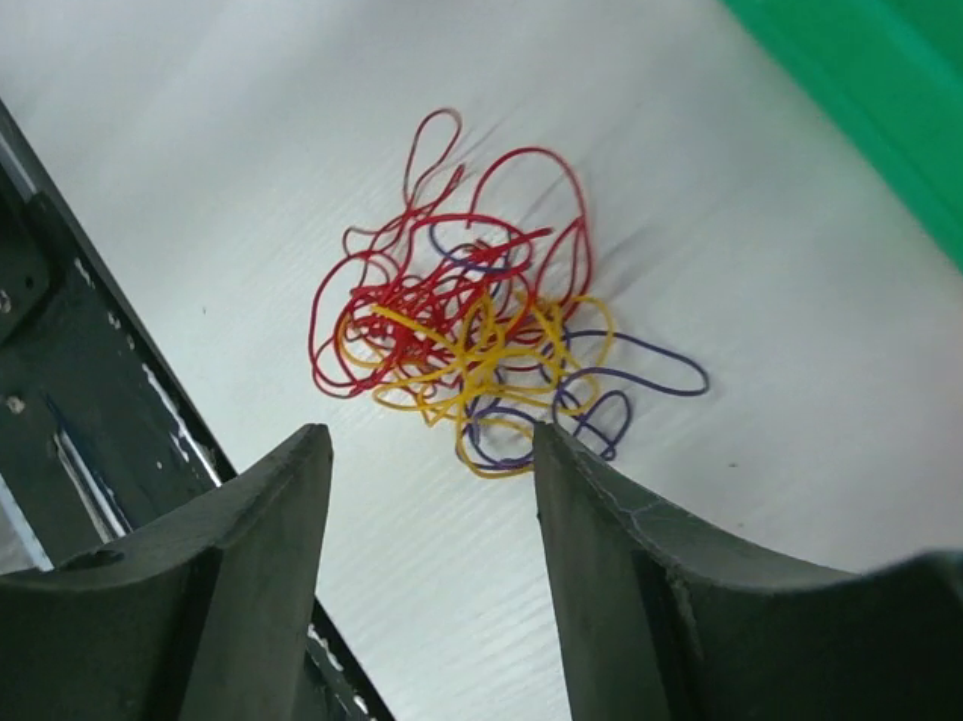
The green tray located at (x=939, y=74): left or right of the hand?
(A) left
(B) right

B

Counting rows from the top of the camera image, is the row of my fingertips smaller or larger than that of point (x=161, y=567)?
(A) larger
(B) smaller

B

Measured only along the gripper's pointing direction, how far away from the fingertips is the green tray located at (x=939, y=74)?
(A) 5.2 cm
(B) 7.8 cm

B

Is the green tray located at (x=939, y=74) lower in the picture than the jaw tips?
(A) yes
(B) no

B

